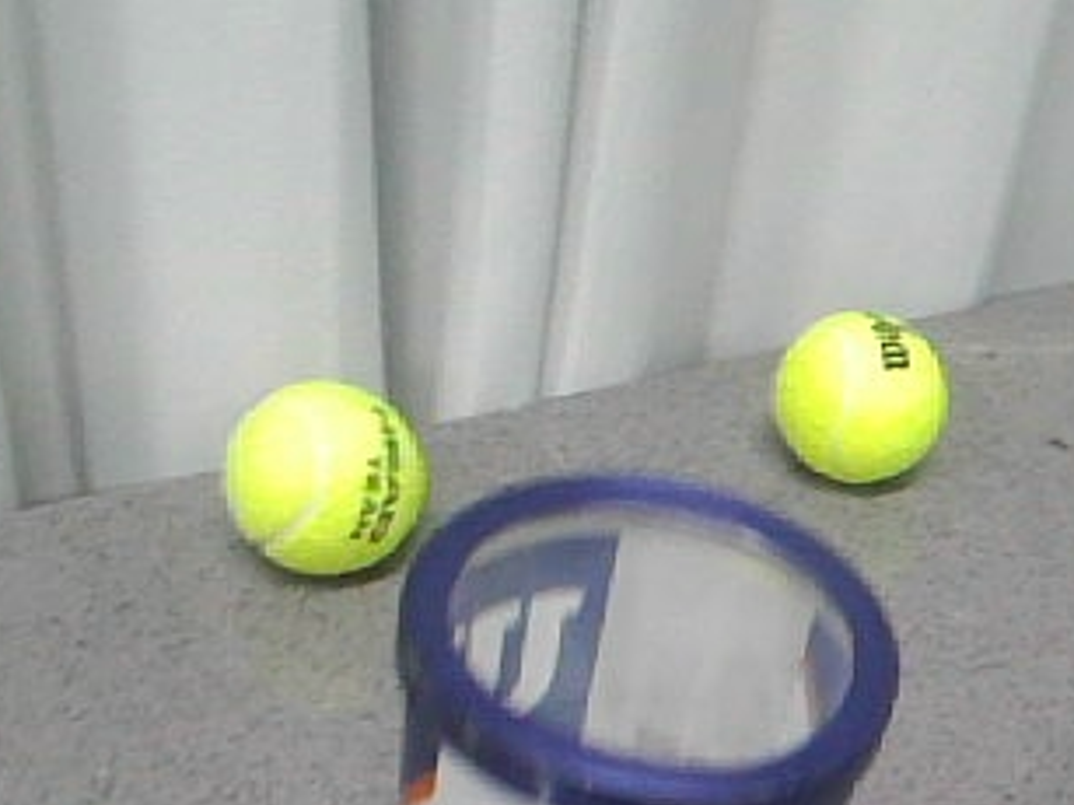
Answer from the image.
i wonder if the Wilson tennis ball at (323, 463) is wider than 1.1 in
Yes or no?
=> Yes.
